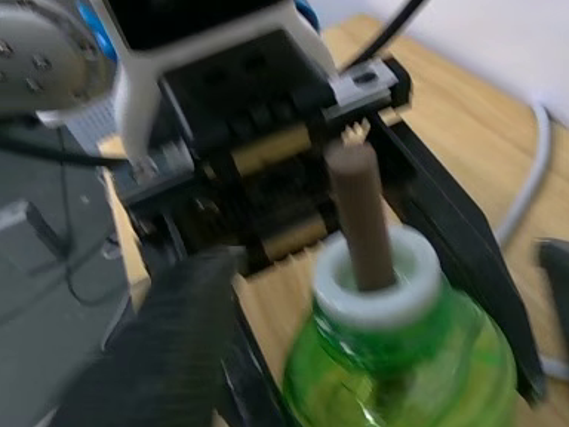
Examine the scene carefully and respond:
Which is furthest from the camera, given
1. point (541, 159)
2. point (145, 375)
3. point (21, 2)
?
point (541, 159)

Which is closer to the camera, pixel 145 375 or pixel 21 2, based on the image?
pixel 145 375

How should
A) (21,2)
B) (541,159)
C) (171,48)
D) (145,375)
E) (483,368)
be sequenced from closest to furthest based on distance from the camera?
(145,375) → (483,368) → (171,48) → (21,2) → (541,159)

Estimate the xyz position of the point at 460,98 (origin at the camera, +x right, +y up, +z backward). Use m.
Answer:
(0.139, 0.090, -0.441)

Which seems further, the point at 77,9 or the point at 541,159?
the point at 541,159

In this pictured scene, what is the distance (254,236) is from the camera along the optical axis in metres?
0.15

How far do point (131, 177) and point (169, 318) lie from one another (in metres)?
0.08

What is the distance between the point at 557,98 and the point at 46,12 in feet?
1.01

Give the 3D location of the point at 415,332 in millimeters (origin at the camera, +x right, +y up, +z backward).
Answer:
(24, -22, -102)

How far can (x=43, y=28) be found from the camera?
8.14 inches

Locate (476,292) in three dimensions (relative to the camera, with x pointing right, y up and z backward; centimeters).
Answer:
(4.6, -1.9, -13.4)

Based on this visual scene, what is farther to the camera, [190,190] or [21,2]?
[21,2]

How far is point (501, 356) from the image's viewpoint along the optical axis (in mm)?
112

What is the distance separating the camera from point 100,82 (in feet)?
0.73

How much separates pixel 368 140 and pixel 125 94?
0.215 ft

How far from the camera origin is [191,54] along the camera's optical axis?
5.55 inches

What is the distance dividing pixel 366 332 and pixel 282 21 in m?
0.08

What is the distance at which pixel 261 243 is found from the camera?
155mm

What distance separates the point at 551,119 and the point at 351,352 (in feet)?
1.11

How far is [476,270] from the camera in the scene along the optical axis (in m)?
0.14

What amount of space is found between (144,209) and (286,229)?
0.04 meters

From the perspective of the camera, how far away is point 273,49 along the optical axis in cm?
14.3

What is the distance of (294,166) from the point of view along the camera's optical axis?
0.496 feet
